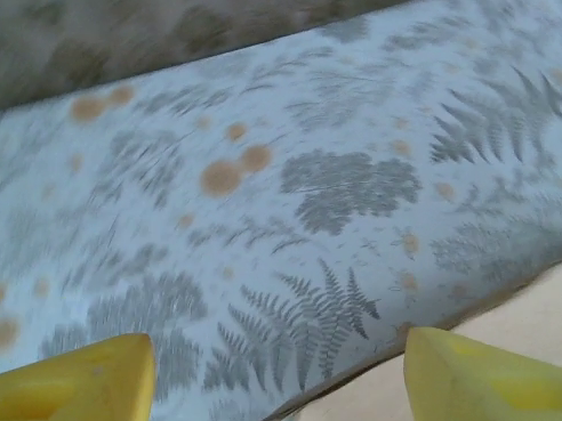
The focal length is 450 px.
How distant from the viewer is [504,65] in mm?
462

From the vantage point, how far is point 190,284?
1.313 feet

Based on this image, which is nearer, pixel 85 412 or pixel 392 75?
pixel 85 412

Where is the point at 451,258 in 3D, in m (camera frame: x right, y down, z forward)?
(0.148, 0.041, 0.391)

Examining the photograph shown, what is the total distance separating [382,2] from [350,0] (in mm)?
43

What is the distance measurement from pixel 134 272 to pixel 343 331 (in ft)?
0.64

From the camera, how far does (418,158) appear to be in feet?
1.41

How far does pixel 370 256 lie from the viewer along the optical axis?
1.303 feet

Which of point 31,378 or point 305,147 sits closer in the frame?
point 31,378

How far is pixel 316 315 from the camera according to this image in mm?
381

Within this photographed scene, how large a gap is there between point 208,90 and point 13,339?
30.6cm

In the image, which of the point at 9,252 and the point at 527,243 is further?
the point at 9,252

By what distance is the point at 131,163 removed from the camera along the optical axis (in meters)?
0.45

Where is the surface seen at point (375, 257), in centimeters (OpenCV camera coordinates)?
(8.3, 4.1, 39.6)

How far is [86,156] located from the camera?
0.46 meters

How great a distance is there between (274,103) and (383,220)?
0.17 m

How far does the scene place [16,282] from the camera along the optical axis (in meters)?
0.41

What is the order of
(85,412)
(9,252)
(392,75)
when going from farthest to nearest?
(392,75)
(9,252)
(85,412)

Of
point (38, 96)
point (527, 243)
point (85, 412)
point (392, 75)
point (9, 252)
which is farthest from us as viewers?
point (38, 96)

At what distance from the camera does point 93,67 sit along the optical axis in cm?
49.1

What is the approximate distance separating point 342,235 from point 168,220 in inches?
6.48

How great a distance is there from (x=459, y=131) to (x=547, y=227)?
0.386 feet

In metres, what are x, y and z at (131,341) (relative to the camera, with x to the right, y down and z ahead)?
(-0.029, 0.025, 0.085)
